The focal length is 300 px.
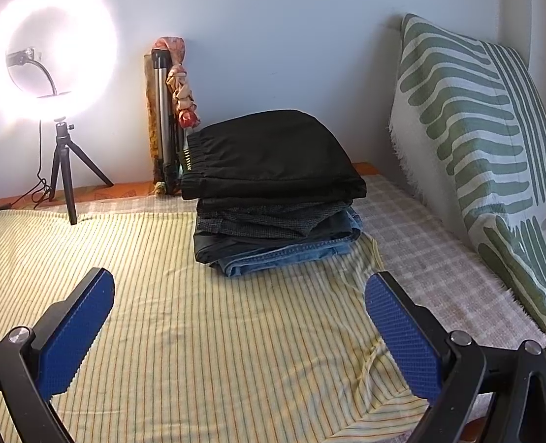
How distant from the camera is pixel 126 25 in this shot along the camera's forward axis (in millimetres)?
447

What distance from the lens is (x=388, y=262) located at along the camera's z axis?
0.540m

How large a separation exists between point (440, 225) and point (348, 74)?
0.417 meters

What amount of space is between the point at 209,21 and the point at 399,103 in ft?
1.612

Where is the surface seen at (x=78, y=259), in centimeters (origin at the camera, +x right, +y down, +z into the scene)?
(-34.4, 7.8, 46.5)

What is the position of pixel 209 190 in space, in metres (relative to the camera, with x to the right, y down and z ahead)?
(-0.086, -0.042, 0.412)

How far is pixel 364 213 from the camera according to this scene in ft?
2.138

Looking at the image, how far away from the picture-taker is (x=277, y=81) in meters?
0.622

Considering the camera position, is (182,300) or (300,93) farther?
(300,93)

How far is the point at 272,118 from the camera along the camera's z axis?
0.559m

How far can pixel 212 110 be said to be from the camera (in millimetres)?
621

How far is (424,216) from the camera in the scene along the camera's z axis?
0.665 meters

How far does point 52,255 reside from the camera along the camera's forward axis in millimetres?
458

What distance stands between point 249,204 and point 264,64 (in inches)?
13.93

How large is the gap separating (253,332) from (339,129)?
0.559m

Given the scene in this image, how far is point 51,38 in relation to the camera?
0.375 metres

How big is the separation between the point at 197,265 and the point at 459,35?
0.928m

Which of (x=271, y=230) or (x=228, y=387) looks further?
(x=271, y=230)

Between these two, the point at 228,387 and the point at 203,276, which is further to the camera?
the point at 203,276

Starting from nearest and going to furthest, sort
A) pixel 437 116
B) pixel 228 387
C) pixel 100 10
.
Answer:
pixel 228 387, pixel 100 10, pixel 437 116

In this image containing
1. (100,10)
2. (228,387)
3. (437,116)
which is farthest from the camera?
(437,116)

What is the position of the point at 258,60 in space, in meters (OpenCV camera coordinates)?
(-0.025, -0.337, 0.579)

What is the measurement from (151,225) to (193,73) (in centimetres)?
32.2
